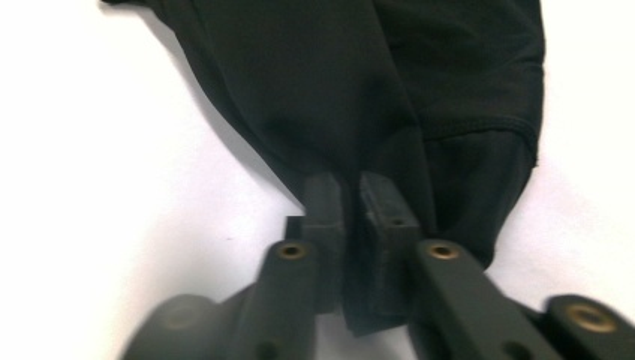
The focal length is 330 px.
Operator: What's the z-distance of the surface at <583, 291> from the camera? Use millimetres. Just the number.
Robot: 108
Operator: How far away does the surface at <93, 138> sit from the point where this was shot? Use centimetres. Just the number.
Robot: 12.6
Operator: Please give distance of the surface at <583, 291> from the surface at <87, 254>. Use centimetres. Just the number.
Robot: 16.4
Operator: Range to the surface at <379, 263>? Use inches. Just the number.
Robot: 2.8
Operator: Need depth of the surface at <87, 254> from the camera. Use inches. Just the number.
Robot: 4.2
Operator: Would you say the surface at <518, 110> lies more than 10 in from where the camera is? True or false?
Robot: false
